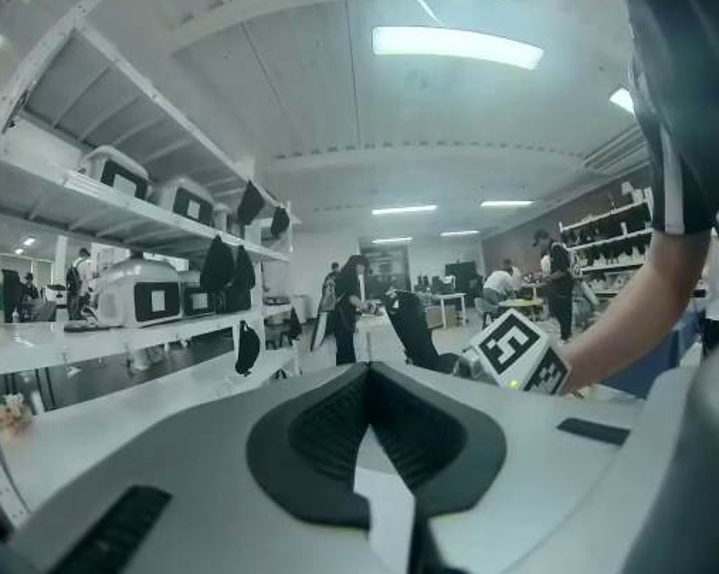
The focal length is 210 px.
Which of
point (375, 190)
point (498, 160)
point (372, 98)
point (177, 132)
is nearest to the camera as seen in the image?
point (177, 132)

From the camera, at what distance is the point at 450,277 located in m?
5.04

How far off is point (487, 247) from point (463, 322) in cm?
228.1

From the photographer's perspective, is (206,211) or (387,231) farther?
(387,231)

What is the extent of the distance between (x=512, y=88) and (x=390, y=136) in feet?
4.93

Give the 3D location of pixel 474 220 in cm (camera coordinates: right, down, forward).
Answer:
(294.1, -165.1, 488.4)

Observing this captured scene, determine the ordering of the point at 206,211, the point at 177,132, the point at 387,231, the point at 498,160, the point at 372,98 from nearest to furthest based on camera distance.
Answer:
1. the point at 177,132
2. the point at 206,211
3. the point at 372,98
4. the point at 498,160
5. the point at 387,231

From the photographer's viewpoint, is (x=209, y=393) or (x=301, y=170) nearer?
(x=209, y=393)

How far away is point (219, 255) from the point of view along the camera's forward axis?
2.900 ft

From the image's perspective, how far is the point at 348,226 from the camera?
5.12 m

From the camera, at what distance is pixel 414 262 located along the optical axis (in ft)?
16.74

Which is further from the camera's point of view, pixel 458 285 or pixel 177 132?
pixel 458 285

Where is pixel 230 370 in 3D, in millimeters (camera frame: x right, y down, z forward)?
(-895, 604, 1346)

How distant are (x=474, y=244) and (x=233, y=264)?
18.189 feet

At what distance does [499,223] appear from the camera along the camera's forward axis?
16.136ft

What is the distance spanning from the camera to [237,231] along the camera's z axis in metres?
1.24

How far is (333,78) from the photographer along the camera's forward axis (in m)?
1.35

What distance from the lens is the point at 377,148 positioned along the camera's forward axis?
2.49 meters

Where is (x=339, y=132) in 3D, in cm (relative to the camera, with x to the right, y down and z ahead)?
(-23.9, -180.3, 211.7)

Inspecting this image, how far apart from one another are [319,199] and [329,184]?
1.912ft

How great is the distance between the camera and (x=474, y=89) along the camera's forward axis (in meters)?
1.44

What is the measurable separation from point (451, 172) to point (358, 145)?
1683 mm

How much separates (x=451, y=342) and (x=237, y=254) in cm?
366.4
